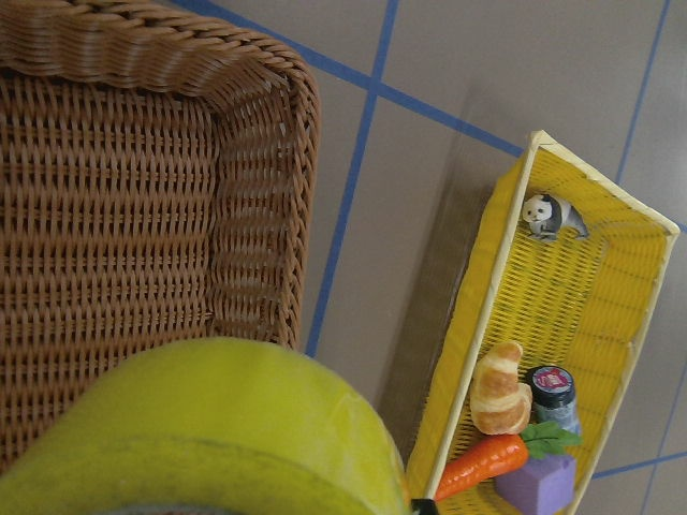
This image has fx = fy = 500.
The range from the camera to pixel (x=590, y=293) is 58 cm.
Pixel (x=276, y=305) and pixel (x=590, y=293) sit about 42 cm from each other.
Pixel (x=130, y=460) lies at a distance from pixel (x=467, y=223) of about 41 cm.
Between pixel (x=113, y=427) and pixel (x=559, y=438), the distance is 52 cm.
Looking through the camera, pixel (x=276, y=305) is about 31 cm away.
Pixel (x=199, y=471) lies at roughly 10 cm from the camera.
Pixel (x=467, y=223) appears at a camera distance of 47 cm.
